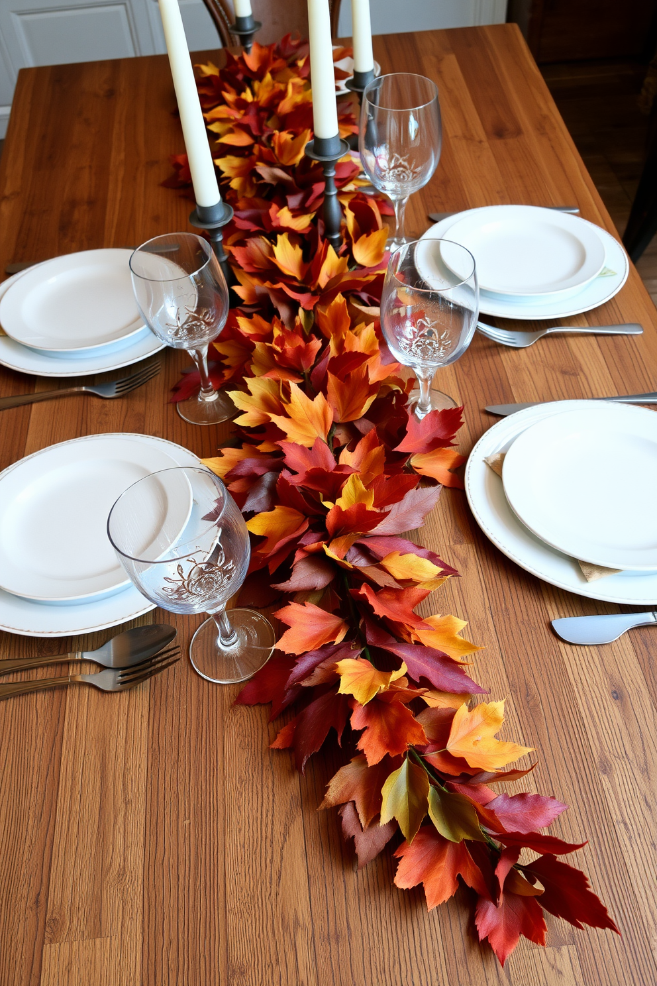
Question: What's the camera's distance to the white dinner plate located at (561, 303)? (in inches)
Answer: 55.3 inches or so.

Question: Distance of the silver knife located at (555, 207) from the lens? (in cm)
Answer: It's 157.2 centimetres away.

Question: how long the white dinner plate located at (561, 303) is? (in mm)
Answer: Approximately 240 millimetres.

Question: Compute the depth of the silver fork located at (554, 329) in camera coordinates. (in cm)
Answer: 137.4 centimetres, roughly.

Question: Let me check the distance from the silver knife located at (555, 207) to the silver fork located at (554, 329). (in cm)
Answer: Best guess: 28.4 centimetres.

